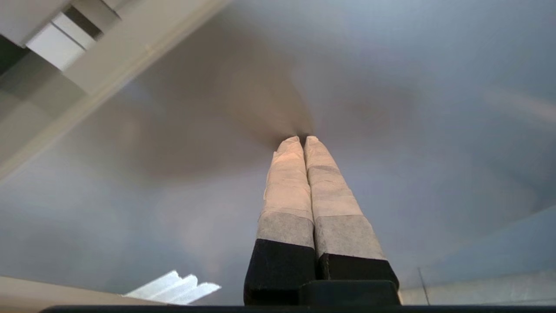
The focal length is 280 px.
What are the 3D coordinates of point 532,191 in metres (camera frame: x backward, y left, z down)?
(-0.406, -0.376, 0.054)

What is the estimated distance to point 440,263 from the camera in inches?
25.29

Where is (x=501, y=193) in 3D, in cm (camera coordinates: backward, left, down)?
(-40.8, -33.2, 5.7)

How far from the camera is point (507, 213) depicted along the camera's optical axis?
45.8cm

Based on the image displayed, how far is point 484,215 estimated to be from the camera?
46.3 cm

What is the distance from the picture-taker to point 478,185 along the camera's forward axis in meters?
0.389

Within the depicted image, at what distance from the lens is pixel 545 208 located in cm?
44.3

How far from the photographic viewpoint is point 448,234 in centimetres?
51.7

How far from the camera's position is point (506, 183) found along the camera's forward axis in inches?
15.16

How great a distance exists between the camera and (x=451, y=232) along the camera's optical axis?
51.3cm

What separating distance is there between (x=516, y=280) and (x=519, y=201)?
0.508 meters

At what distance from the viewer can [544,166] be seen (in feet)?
1.156

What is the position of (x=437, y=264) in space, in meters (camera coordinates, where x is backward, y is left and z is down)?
(-0.647, -0.377, 0.253)
